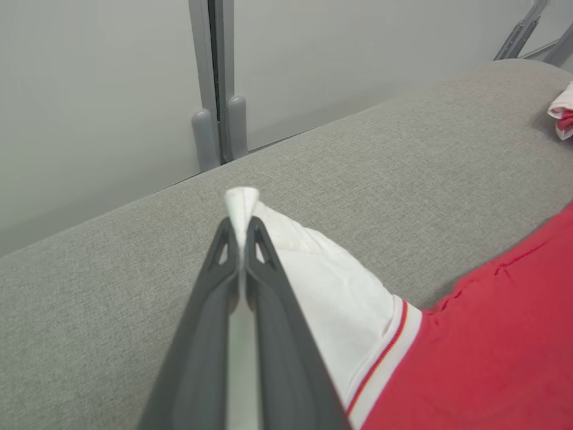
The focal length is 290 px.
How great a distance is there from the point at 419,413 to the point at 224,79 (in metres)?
0.53

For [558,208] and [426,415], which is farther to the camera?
[558,208]

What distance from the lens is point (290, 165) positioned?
0.31 meters

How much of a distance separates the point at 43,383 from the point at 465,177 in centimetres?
38.7

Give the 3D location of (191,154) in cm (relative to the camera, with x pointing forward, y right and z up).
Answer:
(57.5, -19.5, 12.5)

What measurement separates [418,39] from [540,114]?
0.45 meters

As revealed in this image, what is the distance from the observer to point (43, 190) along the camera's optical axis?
43.9 centimetres

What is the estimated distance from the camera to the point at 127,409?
0.556ft

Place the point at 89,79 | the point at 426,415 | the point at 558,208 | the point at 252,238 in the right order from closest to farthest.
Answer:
the point at 252,238, the point at 426,415, the point at 558,208, the point at 89,79

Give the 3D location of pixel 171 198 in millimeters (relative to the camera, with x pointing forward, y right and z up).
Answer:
(274, -113, 16)

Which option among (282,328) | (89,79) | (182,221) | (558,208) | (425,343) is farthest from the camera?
(89,79)

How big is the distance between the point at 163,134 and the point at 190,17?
0.20m

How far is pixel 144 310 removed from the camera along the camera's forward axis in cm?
20.5

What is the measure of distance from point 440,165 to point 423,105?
0.386 ft

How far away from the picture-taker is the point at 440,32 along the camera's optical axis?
0.74 m

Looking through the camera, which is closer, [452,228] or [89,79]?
[452,228]

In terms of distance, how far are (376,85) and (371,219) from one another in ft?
2.05

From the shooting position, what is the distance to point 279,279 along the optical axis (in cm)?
8.1

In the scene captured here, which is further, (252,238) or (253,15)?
(253,15)

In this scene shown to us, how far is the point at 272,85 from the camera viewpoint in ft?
1.91

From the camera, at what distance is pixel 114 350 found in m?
0.19

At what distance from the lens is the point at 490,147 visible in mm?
332

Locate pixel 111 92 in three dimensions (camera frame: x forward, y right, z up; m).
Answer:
(0.398, -0.261, 0.184)
